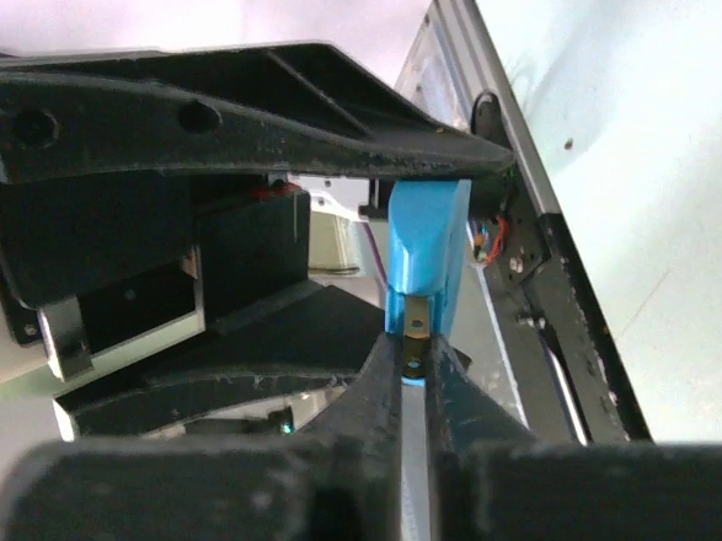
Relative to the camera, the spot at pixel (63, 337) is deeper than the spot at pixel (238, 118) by thirty-one millimetres.
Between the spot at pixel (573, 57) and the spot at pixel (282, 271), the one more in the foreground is the spot at pixel (282, 271).
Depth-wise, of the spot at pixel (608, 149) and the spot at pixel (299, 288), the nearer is the spot at pixel (299, 288).
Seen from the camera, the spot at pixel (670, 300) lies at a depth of three hundred forty-eight millimetres.
